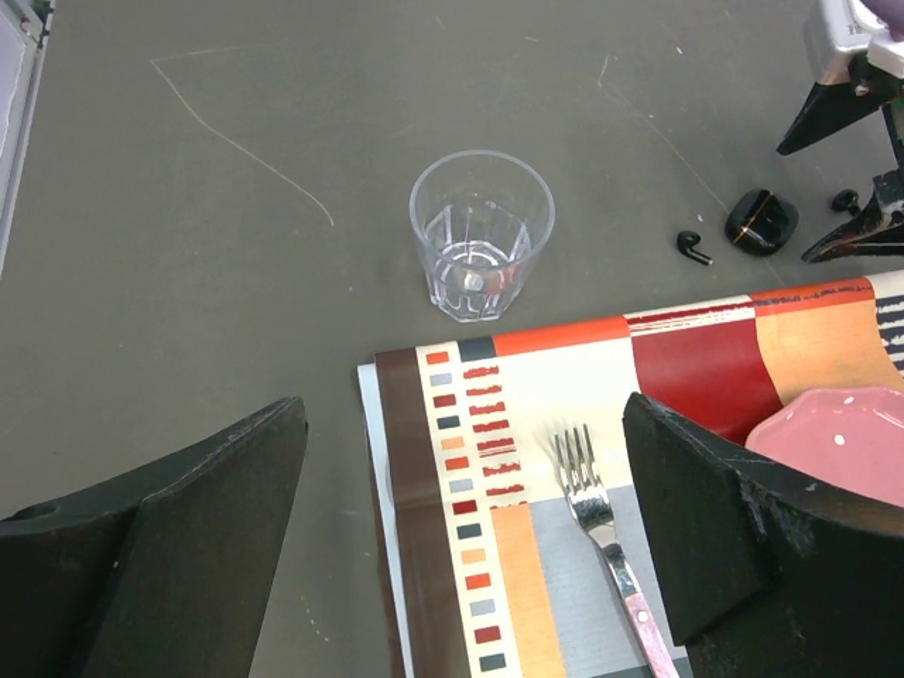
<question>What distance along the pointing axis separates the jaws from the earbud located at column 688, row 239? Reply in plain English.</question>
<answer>Moving straight along its axis, the tool tip reaches the level of the earbud located at column 688, row 239 after 9.4in.</answer>
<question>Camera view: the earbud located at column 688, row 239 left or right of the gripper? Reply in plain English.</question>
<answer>To center on the earbud located at column 688, row 239, the arm must translate right.</answer>
